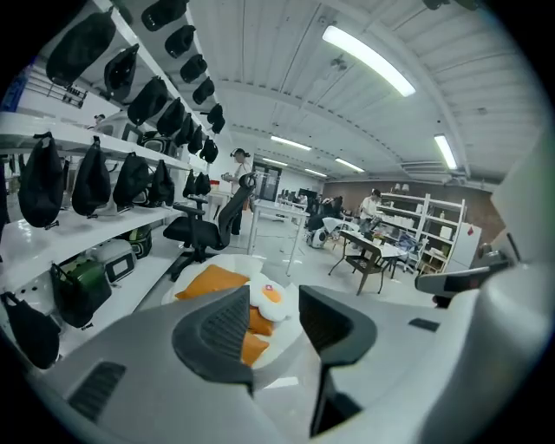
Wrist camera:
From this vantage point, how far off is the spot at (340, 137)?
~3102 mm

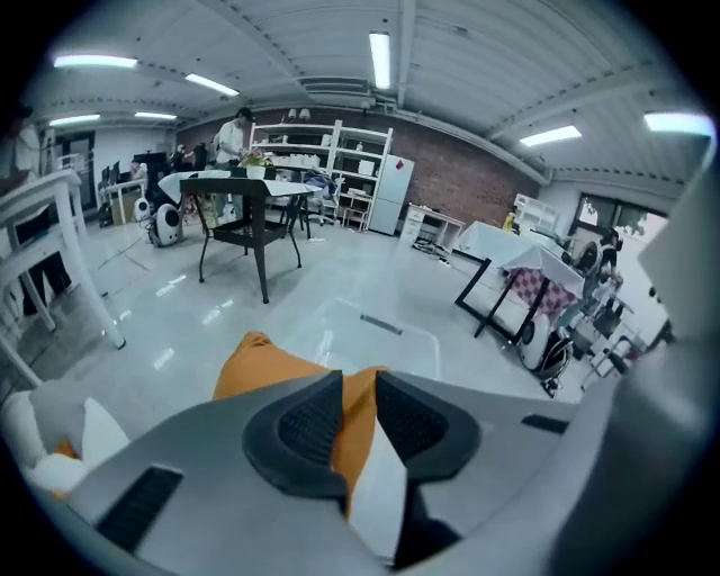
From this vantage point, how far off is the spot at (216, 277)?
~1017 mm

